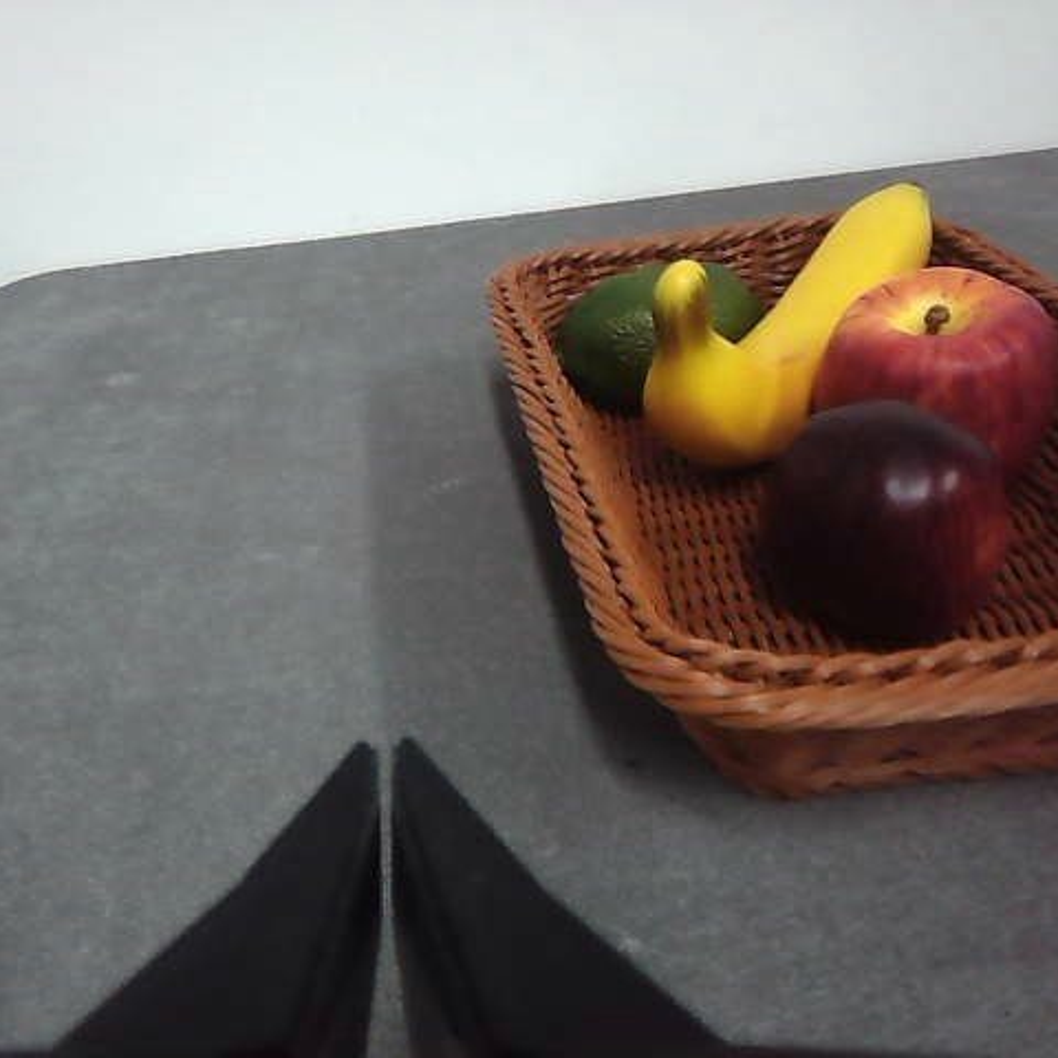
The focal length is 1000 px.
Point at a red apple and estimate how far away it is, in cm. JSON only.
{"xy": [944, 355], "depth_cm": 29.8}
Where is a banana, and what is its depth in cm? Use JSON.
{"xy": [779, 331], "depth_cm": 36.1}
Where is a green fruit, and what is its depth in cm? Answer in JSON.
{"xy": [624, 331], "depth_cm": 39.0}
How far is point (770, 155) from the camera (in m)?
0.701
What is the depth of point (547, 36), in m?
0.650
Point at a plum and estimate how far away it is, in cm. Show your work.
Pixel: (893, 523)
Edge pixels: (861, 637), (908, 403)
Size in pixels = sqrt((908 - 861)^2 + (637 - 403)^2) = 239 px
Real size: about 6.5 cm
Distance from the camera = focal length * real size / size in pixels = 1000 * 6.5 / 239 = 27.2 cm
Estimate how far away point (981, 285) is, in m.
0.319
